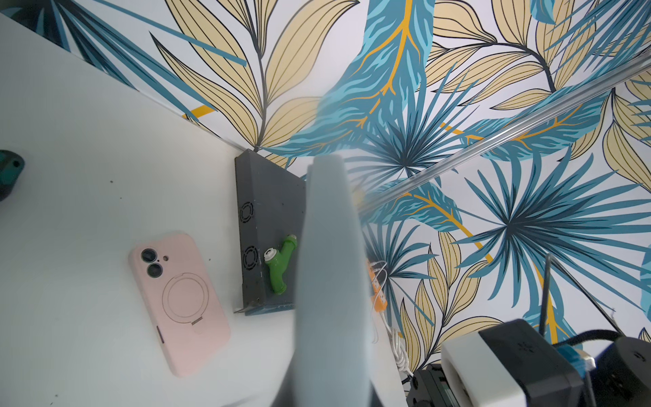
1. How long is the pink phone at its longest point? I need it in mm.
Approx. 149 millimetres
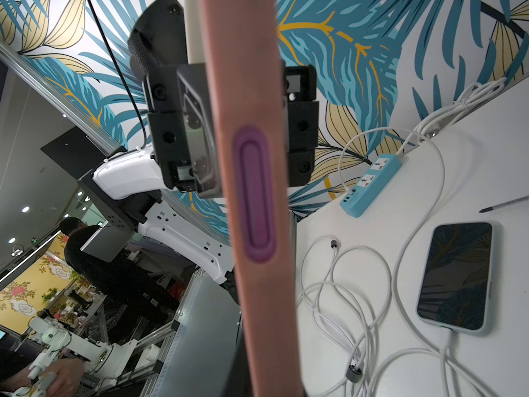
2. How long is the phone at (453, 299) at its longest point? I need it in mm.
Approx. 146 millimetres
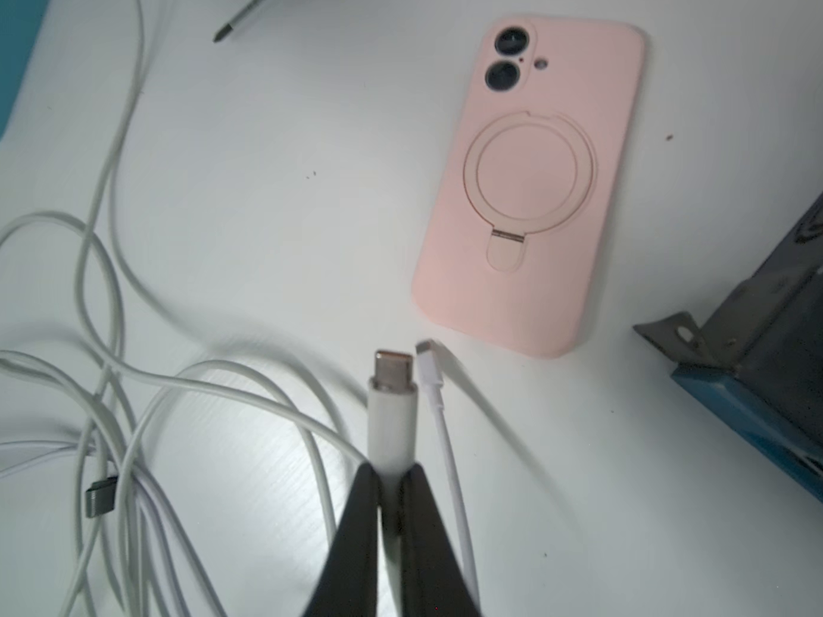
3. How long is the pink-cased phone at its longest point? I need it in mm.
Approx. 154 millimetres
